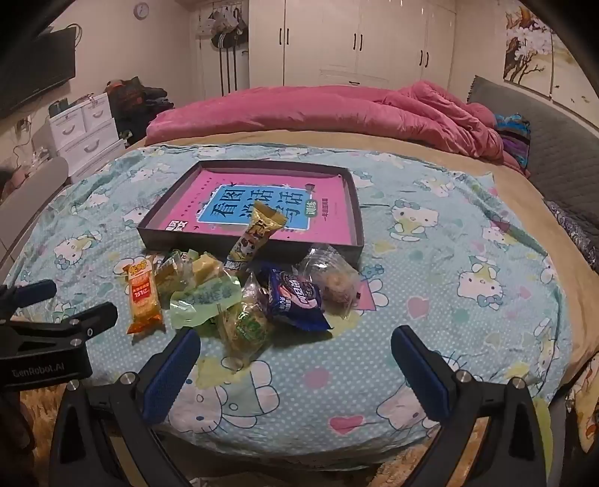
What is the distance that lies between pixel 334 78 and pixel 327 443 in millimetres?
2895

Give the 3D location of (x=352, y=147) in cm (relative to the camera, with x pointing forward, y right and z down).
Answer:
(56.5, 15.1, -31.6)

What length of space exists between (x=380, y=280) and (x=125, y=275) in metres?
0.332

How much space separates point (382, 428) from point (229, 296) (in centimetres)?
19.9

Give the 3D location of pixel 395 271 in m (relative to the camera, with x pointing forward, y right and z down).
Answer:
(0.271, 0.123, 0.012)

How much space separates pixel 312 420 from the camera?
0.171m

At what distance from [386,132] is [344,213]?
56.7 cm

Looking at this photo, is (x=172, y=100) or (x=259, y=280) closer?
(x=259, y=280)

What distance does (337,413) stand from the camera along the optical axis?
0.567 feet

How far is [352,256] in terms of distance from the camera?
0.870ft

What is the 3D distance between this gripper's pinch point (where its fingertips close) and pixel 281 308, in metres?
0.067

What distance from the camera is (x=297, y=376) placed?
19.2cm

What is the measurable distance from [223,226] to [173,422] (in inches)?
10.24

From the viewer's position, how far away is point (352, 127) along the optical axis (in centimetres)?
66.7

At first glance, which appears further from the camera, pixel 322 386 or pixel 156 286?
pixel 156 286

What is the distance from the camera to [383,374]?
189 millimetres

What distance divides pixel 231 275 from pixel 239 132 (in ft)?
1.931

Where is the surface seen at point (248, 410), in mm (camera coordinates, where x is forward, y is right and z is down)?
(176, -44, 136)

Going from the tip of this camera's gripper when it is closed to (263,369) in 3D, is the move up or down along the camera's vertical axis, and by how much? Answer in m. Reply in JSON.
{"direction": "down", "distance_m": 0.063}

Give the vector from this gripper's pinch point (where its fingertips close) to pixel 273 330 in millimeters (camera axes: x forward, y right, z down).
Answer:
(84, -23, 29)

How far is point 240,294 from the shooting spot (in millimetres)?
211

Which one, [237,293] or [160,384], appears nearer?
[160,384]

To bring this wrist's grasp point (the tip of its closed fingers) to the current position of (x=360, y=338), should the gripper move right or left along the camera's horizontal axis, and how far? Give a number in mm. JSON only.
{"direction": "right", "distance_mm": 61}

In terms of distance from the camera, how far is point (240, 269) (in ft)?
0.764

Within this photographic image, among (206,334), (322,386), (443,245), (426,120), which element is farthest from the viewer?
(426,120)

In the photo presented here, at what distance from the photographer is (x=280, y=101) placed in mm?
649

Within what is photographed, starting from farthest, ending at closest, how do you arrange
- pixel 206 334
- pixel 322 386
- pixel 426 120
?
pixel 426 120 → pixel 206 334 → pixel 322 386
